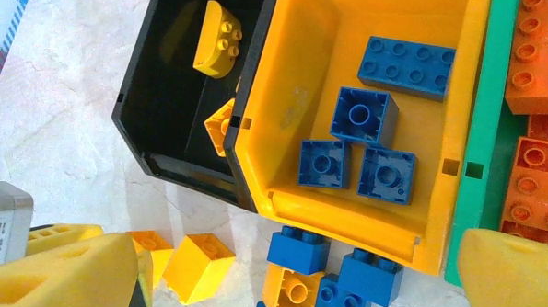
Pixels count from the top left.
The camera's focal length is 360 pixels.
[request] Would the gripper be moving away from the green bin at pixel (484, 77) if it traveled left?
[reply] Yes
[request] After the gripper moves 5 in in its pointing direction, are the fingertips short of the point level with the green bin at pixel (484, 77)?
[reply] No
